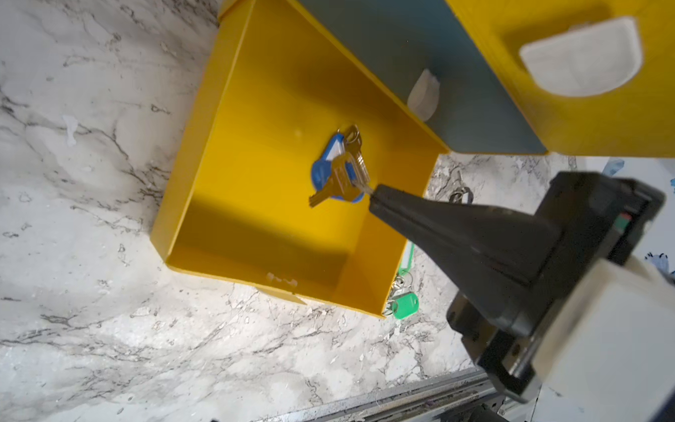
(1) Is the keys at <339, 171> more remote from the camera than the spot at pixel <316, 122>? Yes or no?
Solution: no
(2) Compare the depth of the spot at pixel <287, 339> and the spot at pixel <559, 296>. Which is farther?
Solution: the spot at pixel <287, 339>
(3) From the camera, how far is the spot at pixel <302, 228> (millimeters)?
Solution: 293 millimetres
